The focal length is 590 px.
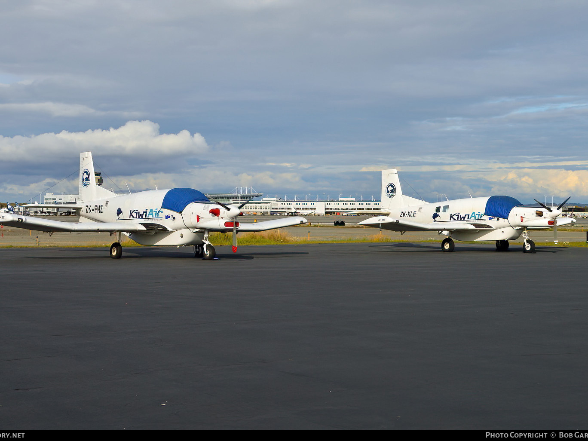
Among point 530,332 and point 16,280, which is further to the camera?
point 16,280

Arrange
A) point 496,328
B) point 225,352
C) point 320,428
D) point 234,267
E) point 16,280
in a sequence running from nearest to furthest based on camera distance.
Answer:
point 320,428 < point 225,352 < point 496,328 < point 16,280 < point 234,267

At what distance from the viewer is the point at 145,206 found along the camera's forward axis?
27.3 meters

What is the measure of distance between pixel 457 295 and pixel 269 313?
16.0 ft

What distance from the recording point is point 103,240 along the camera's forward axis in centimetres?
4903

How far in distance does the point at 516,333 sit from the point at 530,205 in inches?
998

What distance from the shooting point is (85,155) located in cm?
3285

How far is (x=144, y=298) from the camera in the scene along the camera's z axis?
12936 millimetres

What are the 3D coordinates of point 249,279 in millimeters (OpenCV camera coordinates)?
(-1291, 1716, 17113)

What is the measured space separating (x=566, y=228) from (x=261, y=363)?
2899 inches

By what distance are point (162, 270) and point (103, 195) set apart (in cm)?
1337

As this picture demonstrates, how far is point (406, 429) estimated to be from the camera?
476cm

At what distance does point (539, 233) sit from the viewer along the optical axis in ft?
203

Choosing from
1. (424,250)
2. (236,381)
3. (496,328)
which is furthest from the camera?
(424,250)

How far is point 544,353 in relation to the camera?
24.6ft

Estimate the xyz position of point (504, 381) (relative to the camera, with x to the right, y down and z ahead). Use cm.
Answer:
(219, 168, 617)

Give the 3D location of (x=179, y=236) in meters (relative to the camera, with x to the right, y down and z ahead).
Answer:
(-5.10, 0.70, 26.31)

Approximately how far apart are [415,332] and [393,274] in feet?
32.0

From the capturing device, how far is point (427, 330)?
9099mm

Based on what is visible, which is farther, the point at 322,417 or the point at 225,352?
the point at 225,352

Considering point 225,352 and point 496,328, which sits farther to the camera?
point 496,328

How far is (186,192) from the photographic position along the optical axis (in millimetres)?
26842

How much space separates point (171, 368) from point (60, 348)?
78.4 inches
